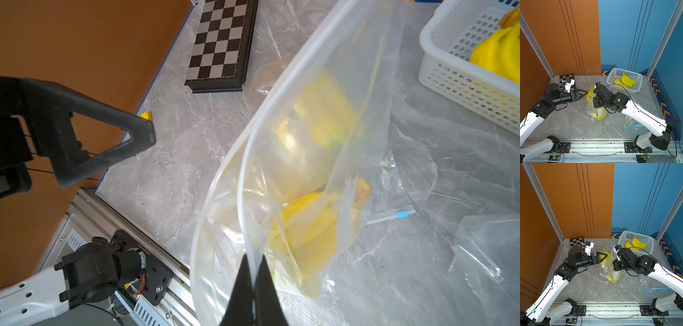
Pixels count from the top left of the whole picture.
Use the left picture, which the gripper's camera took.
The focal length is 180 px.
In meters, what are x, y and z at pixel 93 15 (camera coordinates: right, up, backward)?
(-0.406, 0.338, -0.459)

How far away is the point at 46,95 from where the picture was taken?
0.117 m

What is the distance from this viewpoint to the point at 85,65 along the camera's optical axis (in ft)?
1.549

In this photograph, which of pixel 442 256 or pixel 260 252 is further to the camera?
pixel 442 256

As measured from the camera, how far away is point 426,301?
0.284 metres

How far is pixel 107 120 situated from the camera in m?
0.122

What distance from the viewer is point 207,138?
0.477m

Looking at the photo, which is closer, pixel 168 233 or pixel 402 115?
pixel 402 115

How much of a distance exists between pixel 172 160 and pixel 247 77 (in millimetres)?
289

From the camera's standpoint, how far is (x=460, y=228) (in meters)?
0.284

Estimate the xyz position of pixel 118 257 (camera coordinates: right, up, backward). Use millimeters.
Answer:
(-289, -194, -386)

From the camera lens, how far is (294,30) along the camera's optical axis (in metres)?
0.485

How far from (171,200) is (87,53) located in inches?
16.36

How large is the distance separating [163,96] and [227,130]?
25.9cm

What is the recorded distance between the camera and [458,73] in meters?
0.279

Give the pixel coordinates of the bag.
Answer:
(309, 136)

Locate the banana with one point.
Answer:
(306, 225)

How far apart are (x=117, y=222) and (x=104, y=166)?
18.52 inches
